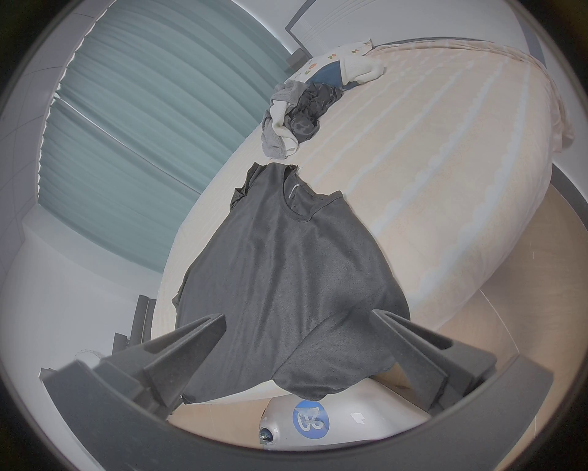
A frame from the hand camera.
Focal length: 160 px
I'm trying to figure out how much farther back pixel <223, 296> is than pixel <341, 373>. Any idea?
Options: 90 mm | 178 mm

178 mm

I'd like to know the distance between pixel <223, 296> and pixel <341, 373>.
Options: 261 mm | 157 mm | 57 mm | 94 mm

261 mm

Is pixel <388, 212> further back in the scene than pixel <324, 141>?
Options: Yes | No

No

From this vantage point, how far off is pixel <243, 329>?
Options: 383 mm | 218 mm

218 mm

